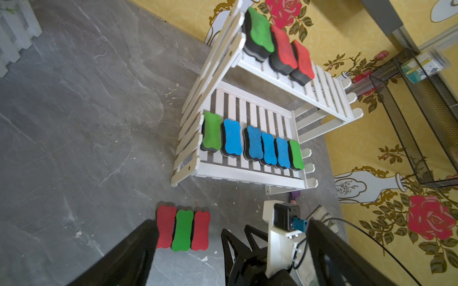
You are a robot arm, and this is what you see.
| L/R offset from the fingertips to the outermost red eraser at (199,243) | 6.5 cm to the left. |
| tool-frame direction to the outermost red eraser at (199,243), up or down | Down. |
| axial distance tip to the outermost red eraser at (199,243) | 14.6 cm. |
